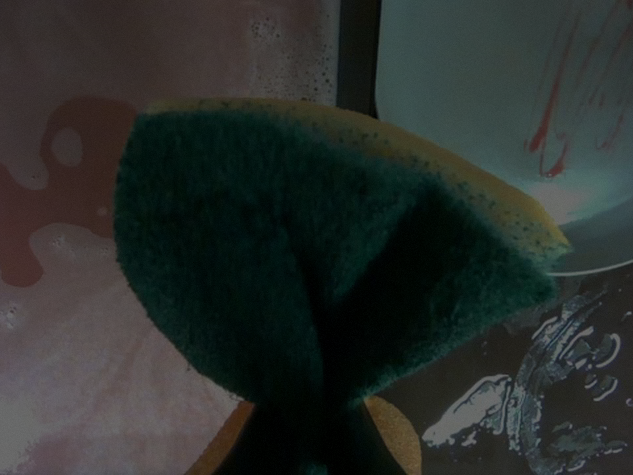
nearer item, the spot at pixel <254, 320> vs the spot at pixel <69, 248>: The spot at pixel <254, 320>
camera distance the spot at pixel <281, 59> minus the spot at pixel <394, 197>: 10 centimetres
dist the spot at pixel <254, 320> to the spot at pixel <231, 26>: 13 centimetres
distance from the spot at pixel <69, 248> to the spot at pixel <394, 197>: 16 centimetres
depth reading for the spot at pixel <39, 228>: 17 centimetres
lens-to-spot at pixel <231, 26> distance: 16 centimetres
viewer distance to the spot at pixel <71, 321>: 18 centimetres
